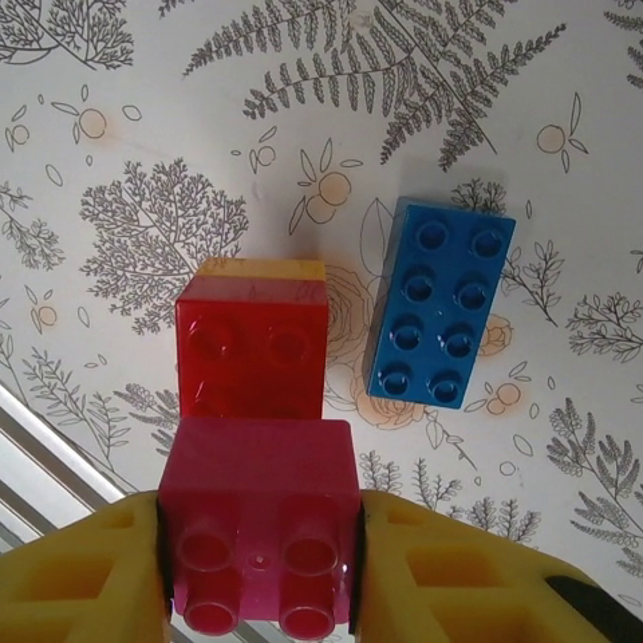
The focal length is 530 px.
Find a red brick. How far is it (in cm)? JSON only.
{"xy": [252, 342], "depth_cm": 11.1}
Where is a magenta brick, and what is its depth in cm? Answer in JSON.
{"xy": [259, 523], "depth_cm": 8.1}
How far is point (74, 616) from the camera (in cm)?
5.8
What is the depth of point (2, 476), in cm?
22.6
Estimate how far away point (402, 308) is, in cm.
16.1
